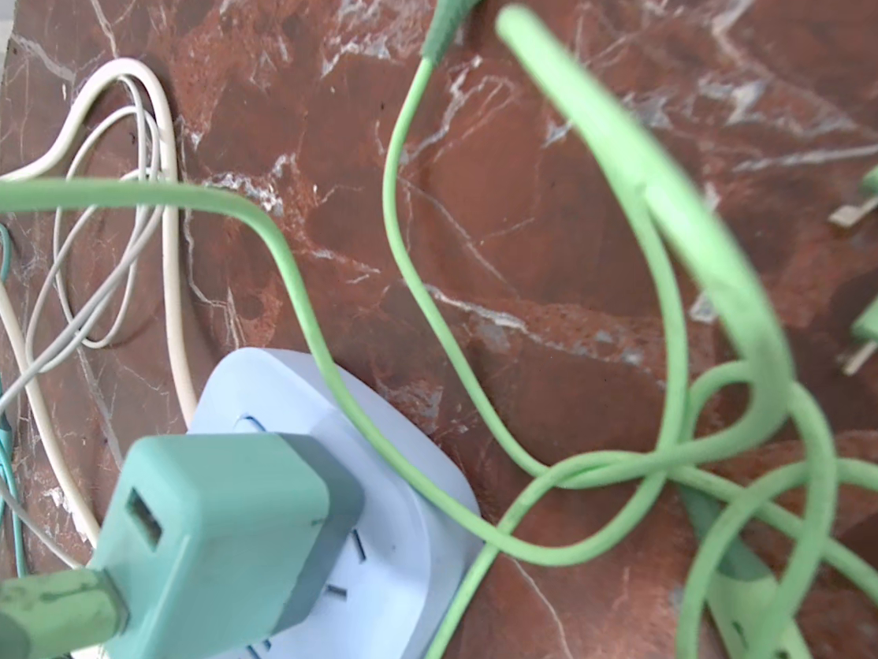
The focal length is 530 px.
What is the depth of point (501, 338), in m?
0.141
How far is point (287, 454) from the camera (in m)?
0.118
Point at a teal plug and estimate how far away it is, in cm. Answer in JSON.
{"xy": [232, 517], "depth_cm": 9.7}
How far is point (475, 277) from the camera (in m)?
0.146
